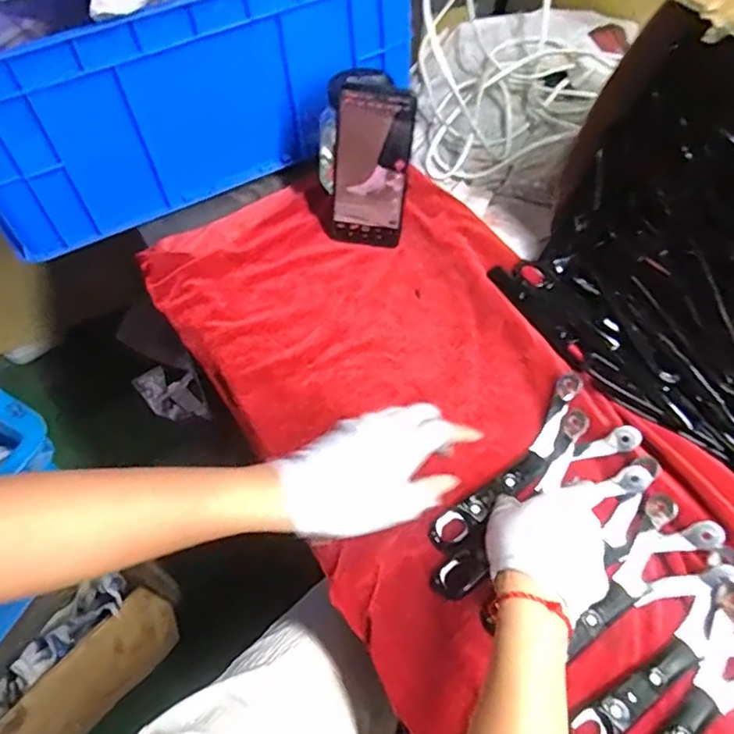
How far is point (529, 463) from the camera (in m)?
0.53
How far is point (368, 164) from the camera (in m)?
0.63
